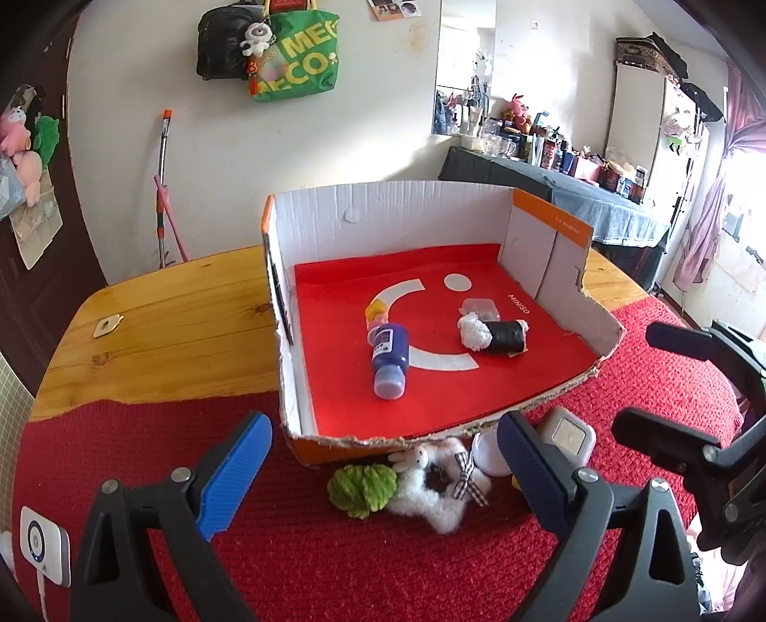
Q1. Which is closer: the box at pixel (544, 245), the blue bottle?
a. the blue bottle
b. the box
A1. a

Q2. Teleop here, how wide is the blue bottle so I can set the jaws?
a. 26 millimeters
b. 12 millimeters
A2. a

